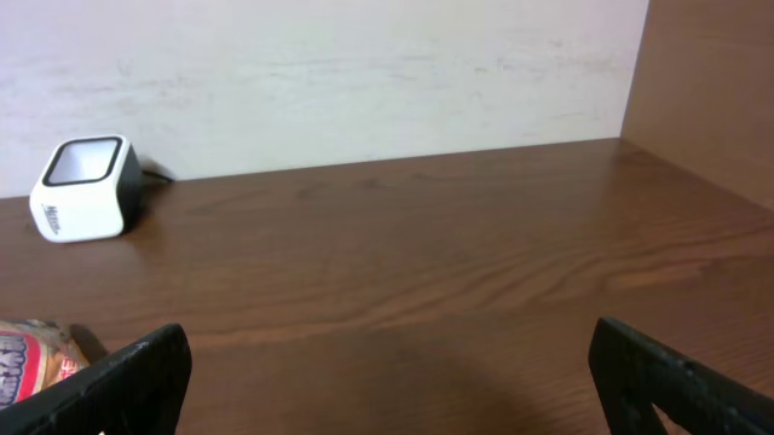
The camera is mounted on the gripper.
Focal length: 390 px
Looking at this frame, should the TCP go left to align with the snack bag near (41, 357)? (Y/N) Y.
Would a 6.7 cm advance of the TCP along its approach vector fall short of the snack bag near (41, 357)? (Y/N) Y.
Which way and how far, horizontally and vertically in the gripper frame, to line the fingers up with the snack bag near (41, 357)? Left 21.8 cm; down 11.3 cm.
